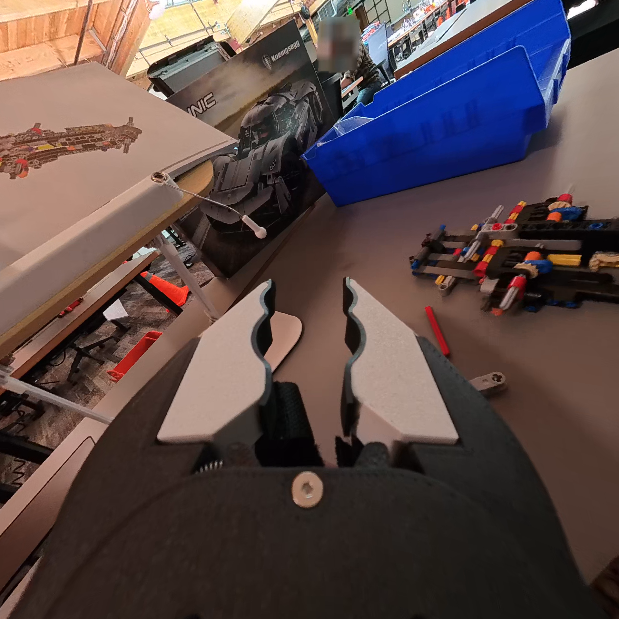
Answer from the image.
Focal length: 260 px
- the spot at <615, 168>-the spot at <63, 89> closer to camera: The spot at <615, 168>.
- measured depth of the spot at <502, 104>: 9.9 inches.
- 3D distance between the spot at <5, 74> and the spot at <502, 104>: 261.9 inches.
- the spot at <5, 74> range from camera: 149.1 inches.
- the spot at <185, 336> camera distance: 16.4 inches.
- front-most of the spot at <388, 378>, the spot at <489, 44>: The spot at <388, 378>.
